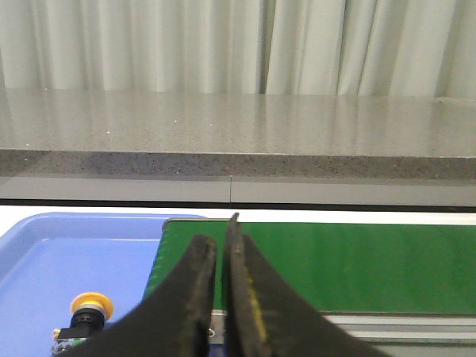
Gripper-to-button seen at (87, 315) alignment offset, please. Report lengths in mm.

117 mm to the left, 172 mm down

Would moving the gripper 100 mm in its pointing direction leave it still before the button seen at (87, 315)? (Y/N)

Y

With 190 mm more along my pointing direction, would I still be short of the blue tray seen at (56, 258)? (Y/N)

Y

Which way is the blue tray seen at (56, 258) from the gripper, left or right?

left

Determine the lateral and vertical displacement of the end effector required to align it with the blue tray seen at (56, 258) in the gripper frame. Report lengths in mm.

200 mm to the left, 199 mm down

